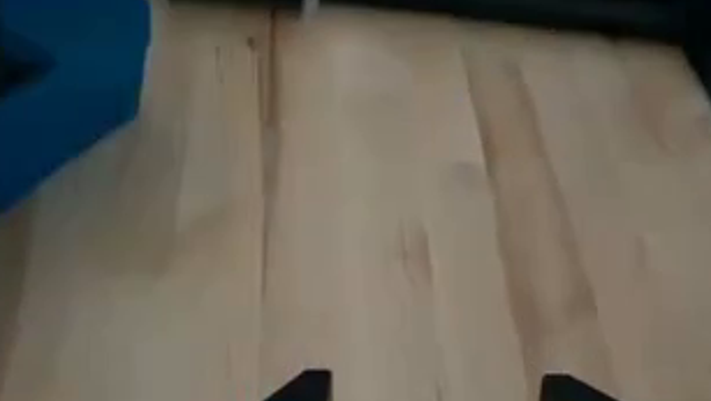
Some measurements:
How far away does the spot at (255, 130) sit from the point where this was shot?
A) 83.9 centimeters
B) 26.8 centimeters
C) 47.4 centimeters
C

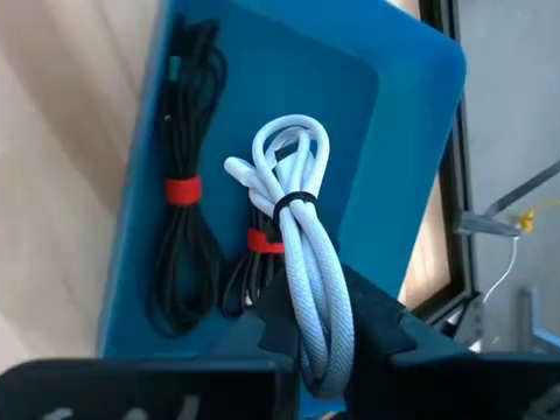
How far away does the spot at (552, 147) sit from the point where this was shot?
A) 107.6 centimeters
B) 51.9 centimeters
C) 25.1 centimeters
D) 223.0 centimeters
D

